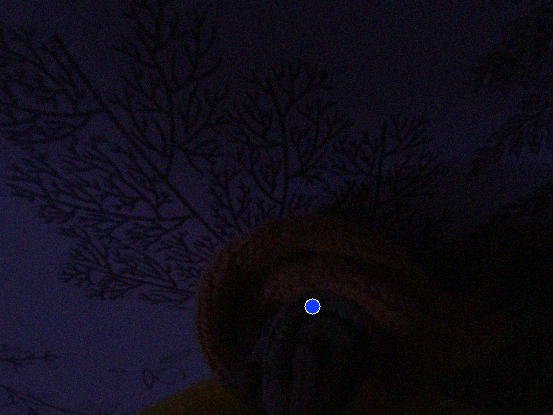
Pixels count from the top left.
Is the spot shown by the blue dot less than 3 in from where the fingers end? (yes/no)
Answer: yes
